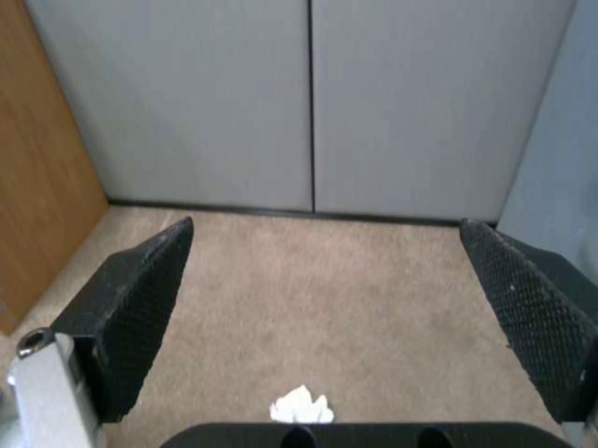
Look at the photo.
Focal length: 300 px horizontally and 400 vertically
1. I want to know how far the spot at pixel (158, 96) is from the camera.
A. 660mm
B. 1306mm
A
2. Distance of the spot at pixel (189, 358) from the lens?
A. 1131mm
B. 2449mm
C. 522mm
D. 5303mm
C
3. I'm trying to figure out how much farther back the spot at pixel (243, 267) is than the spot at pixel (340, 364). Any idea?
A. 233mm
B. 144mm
B
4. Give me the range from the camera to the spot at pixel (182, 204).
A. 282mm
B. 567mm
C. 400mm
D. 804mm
D
